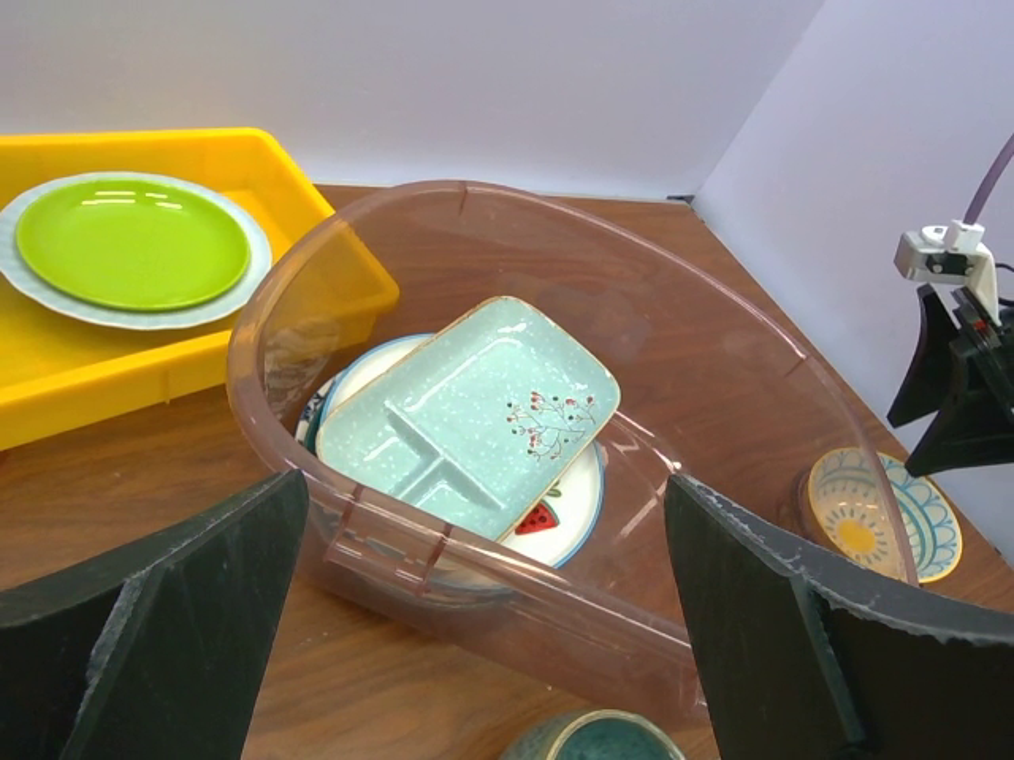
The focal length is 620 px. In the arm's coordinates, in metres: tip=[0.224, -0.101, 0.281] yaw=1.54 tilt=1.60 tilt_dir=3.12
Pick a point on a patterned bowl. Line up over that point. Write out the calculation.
Patterned bowl: at (850, 515)
Where the gripper would land: (327, 754)
Offset right in the image: about 0.322 m
Offset up in the image: about 0.149 m
Image right, in the arm's axes = (cos(yaw), sin(yaw)) = (cos(1.54), sin(1.54)) = (0.031, 1.000)
Image up, in the arm's axes = (-sin(yaw), cos(yaw)) = (-1.000, 0.031)
Move = offset right * image right + offset up * image up = 0.322 * (0.031, 1.000) + 0.149 * (-1.000, 0.031) = (-0.139, 0.327) m
Target = tip + move = (0.224, -0.101) + (-0.139, 0.327) = (0.085, 0.226) m
Length of the move = sqrt((-0.139)^2 + 0.327^2) = 0.355 m
Lined up before moving (within 0.02 m)? 0.355 >= 0.02, so no
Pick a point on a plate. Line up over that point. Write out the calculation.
Plate: at (501, 371)
Where the gripper would land: (327, 754)
Offset right in the image: about 0.071 m
Offset up in the image: about 0.249 m
Image right, in the arm's axes = (cos(yaw), sin(yaw)) = (cos(1.54), sin(1.54)) = (0.031, 1.000)
Image up, in the arm's axes = (-sin(yaw), cos(yaw)) = (-1.000, 0.031)
Move = offset right * image right + offset up * image up = 0.071 * (0.031, 1.000) + 0.249 * (-1.000, 0.031) = (-0.247, 0.079) m
Target = tip + move = (0.224, -0.101) + (-0.247, 0.079) = (-0.023, -0.022) m
Length of the move = sqrt((-0.247)^2 + 0.079^2) = 0.259 m
Lined up before moving (within 0.02 m)? 0.259 >= 0.02, so no
